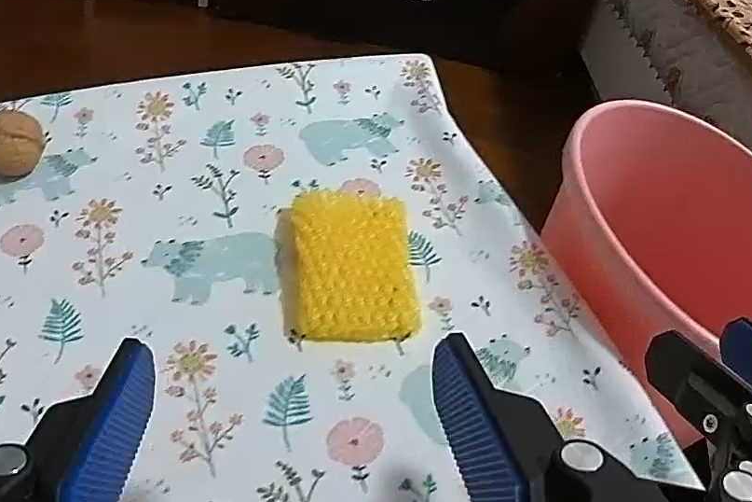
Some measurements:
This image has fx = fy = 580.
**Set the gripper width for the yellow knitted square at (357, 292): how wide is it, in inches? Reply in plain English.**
To fit around the yellow knitted square at (357, 292), the fingers should spread 2.1 inches.

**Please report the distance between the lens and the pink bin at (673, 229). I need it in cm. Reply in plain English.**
The depth of the pink bin at (673, 229) is 39.0 centimetres.

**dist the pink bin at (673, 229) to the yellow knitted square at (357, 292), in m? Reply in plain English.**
In the real scene, the pink bin at (673, 229) and the yellow knitted square at (357, 292) are separated by 0.307 metres, point to point.

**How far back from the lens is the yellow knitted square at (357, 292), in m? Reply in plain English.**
The z-distance from the camera to the yellow knitted square at (357, 292) is 0.251 metres.

